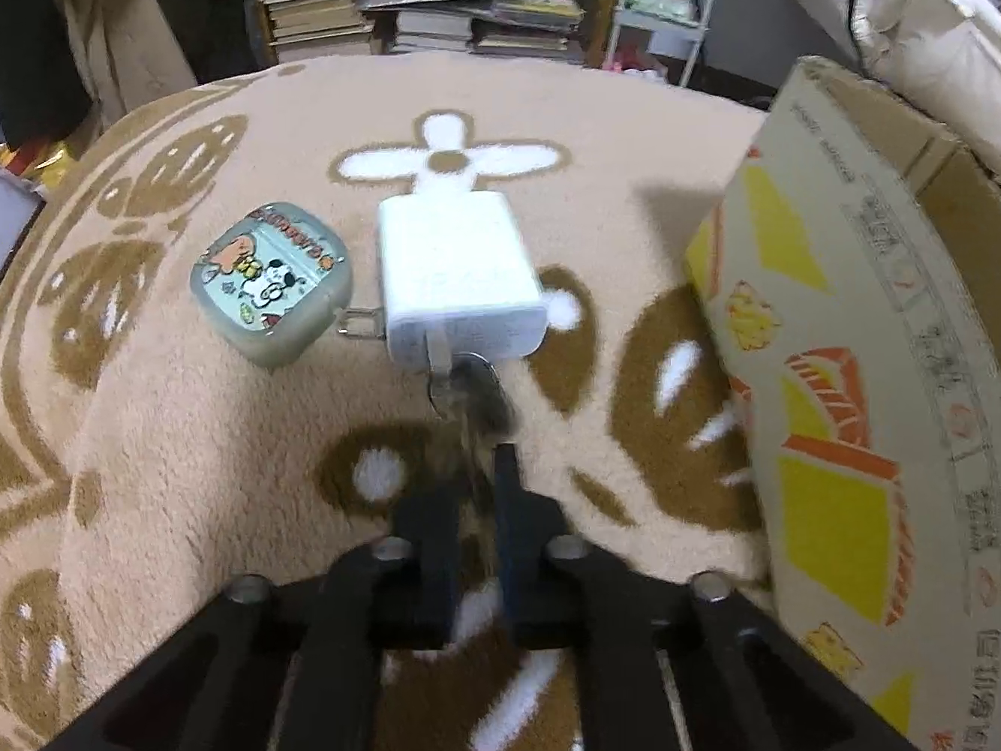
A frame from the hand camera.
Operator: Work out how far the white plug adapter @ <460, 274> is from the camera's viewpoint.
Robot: 15.0 centimeters
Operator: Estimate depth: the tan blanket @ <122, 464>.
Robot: 13.7 centimeters
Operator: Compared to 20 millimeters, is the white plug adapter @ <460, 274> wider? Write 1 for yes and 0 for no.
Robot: 1
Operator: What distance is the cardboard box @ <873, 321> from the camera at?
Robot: 9.3 centimeters
